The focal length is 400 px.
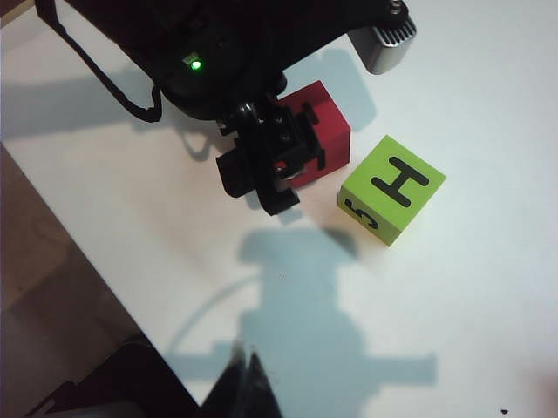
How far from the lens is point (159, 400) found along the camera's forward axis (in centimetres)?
81.3

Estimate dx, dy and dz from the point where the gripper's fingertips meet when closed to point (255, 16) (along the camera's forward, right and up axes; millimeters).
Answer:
(77, -3, 120)

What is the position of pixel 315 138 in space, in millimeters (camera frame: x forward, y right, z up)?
(211, 17, 37)

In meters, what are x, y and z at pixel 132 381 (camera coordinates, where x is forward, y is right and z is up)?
(0.829, -0.316, -0.363)

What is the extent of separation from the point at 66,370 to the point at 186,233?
93.5cm

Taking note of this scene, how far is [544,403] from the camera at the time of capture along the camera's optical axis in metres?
0.27

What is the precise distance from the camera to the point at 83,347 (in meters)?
1.03

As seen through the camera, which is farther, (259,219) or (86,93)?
(86,93)

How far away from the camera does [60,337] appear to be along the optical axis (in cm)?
104.6

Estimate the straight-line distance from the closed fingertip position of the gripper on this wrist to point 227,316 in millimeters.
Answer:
212

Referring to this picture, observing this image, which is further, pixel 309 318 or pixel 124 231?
pixel 124 231

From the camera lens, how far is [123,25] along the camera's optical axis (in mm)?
153

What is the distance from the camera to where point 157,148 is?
1.136 ft

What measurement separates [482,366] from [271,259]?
0.548ft

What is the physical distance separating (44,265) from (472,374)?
3.766 feet

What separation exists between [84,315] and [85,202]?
85.7 cm

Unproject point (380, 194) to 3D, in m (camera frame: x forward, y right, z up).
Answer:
(0.269, 0.066, 0.009)

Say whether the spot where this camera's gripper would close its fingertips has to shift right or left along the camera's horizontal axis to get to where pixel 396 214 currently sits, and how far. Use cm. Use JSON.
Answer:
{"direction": "right", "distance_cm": 8.4}

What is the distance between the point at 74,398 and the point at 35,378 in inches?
10.33

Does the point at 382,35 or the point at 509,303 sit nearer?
the point at 382,35

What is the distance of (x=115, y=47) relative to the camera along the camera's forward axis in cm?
38.1

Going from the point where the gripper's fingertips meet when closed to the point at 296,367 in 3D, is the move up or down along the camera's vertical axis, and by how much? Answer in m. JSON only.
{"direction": "down", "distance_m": 0.078}

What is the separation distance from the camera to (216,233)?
320 mm

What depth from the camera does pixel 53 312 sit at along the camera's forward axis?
3.493ft

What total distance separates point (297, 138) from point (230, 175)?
0.05 m

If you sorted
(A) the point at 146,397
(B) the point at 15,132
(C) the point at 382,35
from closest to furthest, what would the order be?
(C) the point at 382,35 < (B) the point at 15,132 < (A) the point at 146,397

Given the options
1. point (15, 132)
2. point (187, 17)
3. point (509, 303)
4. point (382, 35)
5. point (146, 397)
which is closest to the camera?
point (187, 17)
